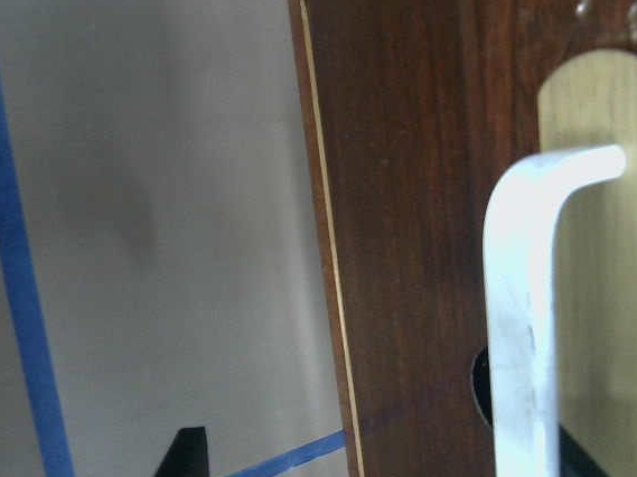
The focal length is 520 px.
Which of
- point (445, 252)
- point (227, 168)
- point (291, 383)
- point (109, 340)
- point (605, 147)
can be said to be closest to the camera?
point (605, 147)

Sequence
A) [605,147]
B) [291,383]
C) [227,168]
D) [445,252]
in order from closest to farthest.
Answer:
1. [605,147]
2. [445,252]
3. [227,168]
4. [291,383]

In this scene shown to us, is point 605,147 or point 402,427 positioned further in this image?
point 402,427

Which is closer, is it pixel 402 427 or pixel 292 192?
pixel 402 427

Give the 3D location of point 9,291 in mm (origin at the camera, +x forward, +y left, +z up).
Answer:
(196, 117, -20)

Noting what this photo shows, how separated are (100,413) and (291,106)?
0.163m

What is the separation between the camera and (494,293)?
4.69 inches

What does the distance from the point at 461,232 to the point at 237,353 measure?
12.7cm

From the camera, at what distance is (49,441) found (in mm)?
207

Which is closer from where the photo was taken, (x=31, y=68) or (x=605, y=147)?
(x=605, y=147)

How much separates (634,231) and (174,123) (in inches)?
6.98

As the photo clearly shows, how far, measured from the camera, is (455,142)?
0.170 metres

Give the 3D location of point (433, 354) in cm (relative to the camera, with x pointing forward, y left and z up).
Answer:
(19.9, -4.4, -4.5)

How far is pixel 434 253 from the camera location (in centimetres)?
18.8

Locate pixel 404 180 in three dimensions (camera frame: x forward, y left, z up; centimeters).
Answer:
(19.5, -3.2, 2.2)

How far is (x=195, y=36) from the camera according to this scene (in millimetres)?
227

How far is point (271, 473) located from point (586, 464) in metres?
0.181

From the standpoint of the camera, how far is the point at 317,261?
10.54 inches

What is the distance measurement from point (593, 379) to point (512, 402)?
0.030m

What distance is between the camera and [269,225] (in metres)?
0.252

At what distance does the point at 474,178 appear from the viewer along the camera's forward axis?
0.543ft

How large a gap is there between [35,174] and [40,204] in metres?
0.012

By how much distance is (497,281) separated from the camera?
0.118 meters
